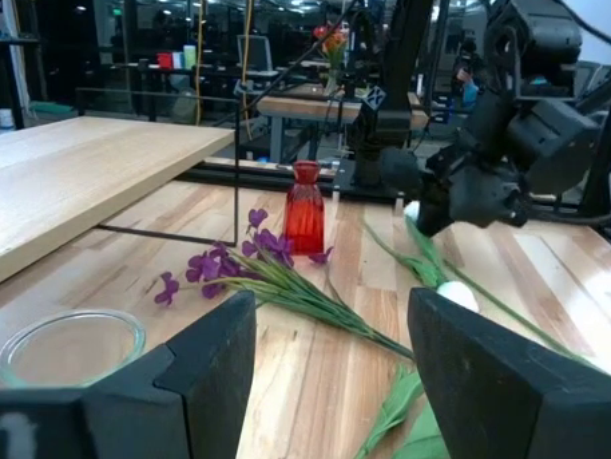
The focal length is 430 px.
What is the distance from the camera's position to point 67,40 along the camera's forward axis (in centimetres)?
444.8

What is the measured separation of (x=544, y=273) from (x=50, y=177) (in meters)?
0.541

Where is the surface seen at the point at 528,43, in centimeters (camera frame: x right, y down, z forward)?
(20.5, -17.0, 39.9)

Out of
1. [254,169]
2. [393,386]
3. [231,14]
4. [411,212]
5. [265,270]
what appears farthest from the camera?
[231,14]

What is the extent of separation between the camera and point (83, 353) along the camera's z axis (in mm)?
346

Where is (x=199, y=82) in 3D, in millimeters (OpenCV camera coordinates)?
(-1069, -1484, 4353)

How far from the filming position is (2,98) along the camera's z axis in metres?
3.643

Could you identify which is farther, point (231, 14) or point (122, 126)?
point (231, 14)

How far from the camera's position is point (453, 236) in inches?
24.81

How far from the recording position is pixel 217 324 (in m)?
0.083

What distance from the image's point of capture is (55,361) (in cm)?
33.5

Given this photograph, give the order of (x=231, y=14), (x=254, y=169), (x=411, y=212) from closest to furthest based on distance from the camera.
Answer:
(x=411, y=212)
(x=254, y=169)
(x=231, y=14)

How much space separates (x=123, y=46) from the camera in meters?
4.442

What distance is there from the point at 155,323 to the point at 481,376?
1.197 feet

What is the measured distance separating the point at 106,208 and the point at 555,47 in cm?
41.5

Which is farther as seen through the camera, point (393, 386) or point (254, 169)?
point (254, 169)

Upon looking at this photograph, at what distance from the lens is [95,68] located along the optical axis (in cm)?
452.1

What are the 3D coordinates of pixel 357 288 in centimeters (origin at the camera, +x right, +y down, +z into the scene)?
(5.7, 6.5, 47.6)

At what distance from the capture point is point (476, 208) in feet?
1.479

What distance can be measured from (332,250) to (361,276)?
0.069 metres

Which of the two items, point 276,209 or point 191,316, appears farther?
point 276,209

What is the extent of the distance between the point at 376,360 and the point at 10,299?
1.157ft

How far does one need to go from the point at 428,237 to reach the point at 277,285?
22.8 cm
